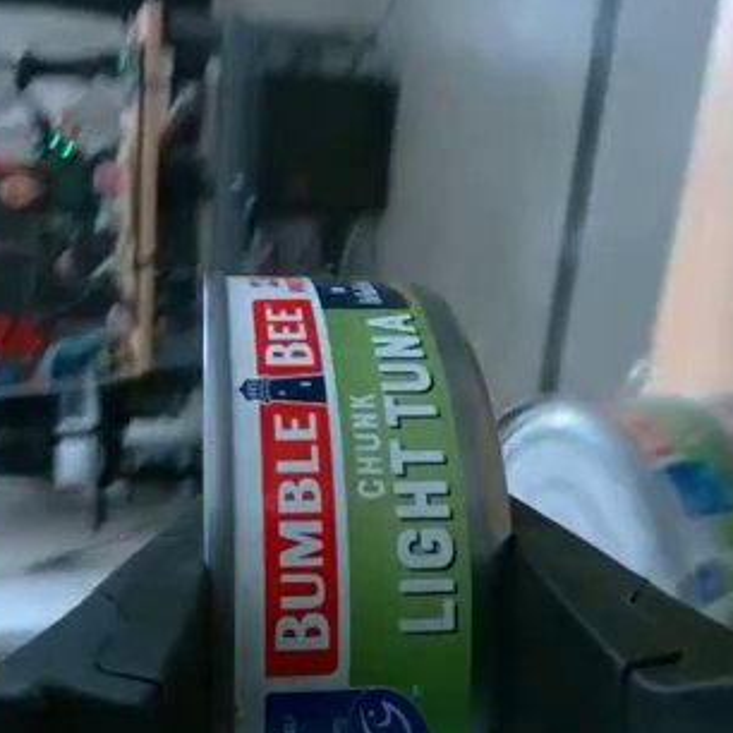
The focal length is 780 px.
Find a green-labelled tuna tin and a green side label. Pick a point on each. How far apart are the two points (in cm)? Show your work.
Green-labelled tuna tin: at (346, 559), depth ≈ 8.0 cm
Green side label: at (429, 470), depth ≈ 8.5 cm
Offset across the image ≈ 1.3 cm
Depth offset = 8.5 − 8.0 = 0.5 cm
Total distance = √(offset across the image² + depth offset²) = √(1.3² + 0.5²) = 1.4 cm
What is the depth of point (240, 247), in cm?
296.6
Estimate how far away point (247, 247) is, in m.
3.041
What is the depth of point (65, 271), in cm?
385.3
